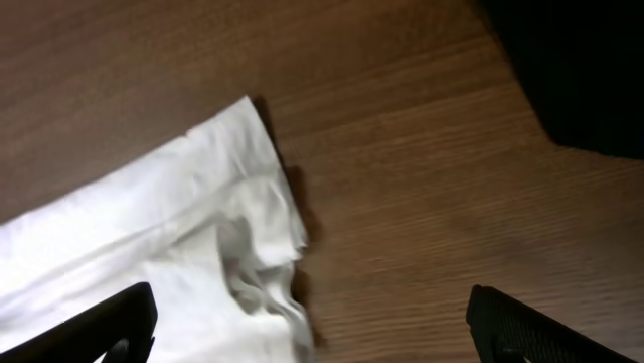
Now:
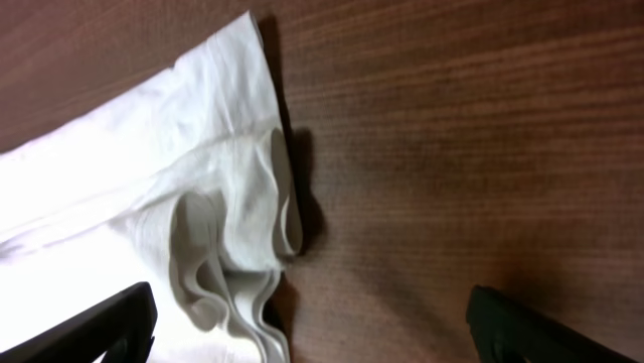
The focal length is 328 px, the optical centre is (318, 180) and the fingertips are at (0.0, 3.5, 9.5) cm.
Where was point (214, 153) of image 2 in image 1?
[234, 191]
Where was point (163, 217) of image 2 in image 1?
[209, 239]
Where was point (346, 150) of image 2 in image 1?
[325, 175]
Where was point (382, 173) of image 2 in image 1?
[350, 185]
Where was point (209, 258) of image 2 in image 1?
[242, 264]
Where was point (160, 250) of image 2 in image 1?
[211, 263]
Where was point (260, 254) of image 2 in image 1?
[283, 251]
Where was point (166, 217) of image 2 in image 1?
[212, 239]
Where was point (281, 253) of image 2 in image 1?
[298, 247]
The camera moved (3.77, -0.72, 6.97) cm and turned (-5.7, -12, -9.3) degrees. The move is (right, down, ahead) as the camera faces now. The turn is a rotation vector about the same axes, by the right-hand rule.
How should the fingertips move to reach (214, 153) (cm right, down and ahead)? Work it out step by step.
In image 1: (234, 191)
Lens distortion: small
Without the rotation = (234, 191) rotated by (5.7, 12, 9.3) degrees = (306, 151)
Parallax in x = 306 − 214 = 92 px
Pixels from centre = 306 − 318 = -12 px
Depth = (focal length × move right − pixels from centre × move ahead) ÷ parallax = (328 × 3.77 − (-12) × 6.97) ÷ 92 = (1236.56 − (-83.64)) ÷ 92 = 1320.2 ÷ 92 = 14.3 cm
Right of the camera = (x − centre x) × depth ÷ focal length = (214 − 318) × 14.3 ÷ 328 = -4.5 cm
Down from the camera = (y − centre y) × depth ÷ focal length = (153 − 180) × 14.3 ÷ 328 = -1.2 cm
Offset = (right, down, depth) − fingertips = (-4.5, -1.2, 14.3) − (0.0, 3.5, 9.5) = (-4.5, -4.7, 4.8) cm
If I closed now, would that point be between the fingertips? no
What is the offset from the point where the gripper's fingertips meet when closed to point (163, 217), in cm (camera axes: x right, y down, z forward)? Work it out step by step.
In image 1: (209, 239)
Lens distortion: small
Without the rotation = (209, 239) rotated by (5.7, 12, 9.3) degrees = (277, 192)
Parallax in x = 277 − 163 = 114 px
Pixels from centre = 277 − 318 = -41 px
Depth = (focal length × move right − pixels from centre × move ahead) ÷ parallax = (328 × 3.77 − (-41) × 6.97) ÷ 114 = (1236.56 − (-285.77)) ÷ 114 = 1522.33 ÷ 114 = 13.4 cm
Right of the camera = (x − centre x) × depth ÷ focal length = (163 − 318) × 13.4 ÷ 328 = -6.3 cm
Down from the camera = (y − centre y) × depth ÷ focal length = (217 − 180) × 13.4 ÷ 328 = 1.5 cm
Offset = (right, down, depth) − fingertips = (-6.3, 1.5, 13.4) − (0.0, 3.5, 9.5) = (-6.3, -2.0, 3.9) cm
If I closed now, would that point be between the fingertips? no
